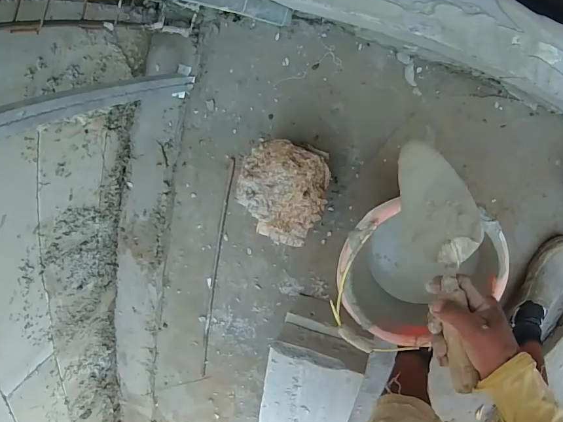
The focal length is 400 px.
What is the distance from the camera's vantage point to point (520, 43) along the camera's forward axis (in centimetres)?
42.8

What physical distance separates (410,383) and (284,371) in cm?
26.3

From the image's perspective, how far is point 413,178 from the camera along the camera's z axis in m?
0.464

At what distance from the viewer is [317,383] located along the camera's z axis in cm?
77.4

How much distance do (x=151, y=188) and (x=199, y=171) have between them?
12.7 centimetres

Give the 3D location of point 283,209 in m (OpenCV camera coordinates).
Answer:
(0.004, -0.003, 0.675)

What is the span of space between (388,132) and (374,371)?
63.5cm

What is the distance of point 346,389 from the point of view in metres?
0.752

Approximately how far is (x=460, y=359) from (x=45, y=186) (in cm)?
79.3

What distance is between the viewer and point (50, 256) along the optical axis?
0.803 m

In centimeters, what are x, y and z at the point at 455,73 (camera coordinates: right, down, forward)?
(32.1, -27.1, 68.6)

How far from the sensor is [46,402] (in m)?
0.874

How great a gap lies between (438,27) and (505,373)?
429 millimetres

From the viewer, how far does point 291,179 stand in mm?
652

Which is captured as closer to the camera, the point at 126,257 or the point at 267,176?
the point at 267,176

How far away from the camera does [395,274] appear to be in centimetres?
76.6

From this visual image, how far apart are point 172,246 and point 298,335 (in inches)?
17.26

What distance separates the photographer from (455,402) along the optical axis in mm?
927

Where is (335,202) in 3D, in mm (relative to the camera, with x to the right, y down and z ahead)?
(114, -18, 852)
